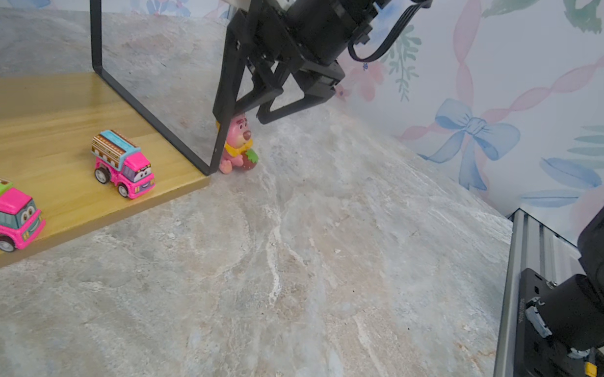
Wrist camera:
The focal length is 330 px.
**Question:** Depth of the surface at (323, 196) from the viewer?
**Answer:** 42.2cm

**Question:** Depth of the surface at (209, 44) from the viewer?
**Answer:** 63.4cm

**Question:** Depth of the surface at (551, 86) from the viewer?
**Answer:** 59.7cm

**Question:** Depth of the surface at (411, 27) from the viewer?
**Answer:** 67.8cm

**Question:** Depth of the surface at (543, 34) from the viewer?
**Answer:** 58.5cm

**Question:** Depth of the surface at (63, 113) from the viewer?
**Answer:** 31.1cm

